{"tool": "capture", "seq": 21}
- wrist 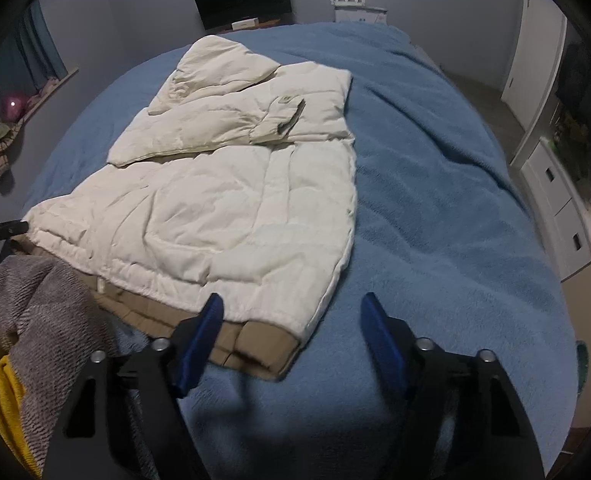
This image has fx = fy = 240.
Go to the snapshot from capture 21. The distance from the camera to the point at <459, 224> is 26.7 centimetres.
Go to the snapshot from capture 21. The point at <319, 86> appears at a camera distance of 37.8 centimetres.
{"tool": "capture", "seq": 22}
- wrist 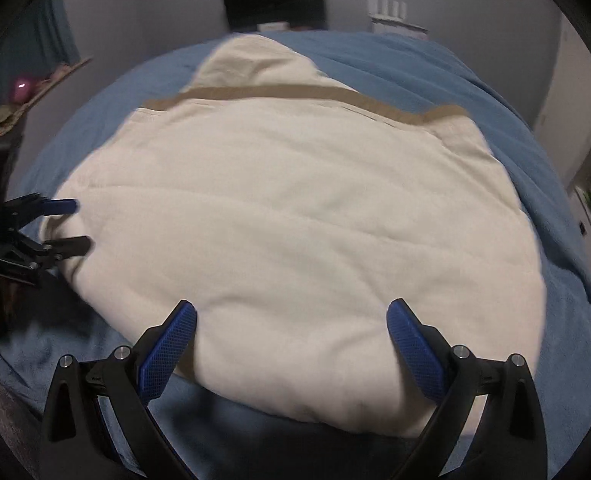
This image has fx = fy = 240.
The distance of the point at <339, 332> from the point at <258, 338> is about 4.9 centimetres.
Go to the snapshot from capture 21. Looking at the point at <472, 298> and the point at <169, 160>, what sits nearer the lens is the point at <472, 298>.
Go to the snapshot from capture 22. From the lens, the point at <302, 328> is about 13.7 centimetres away.
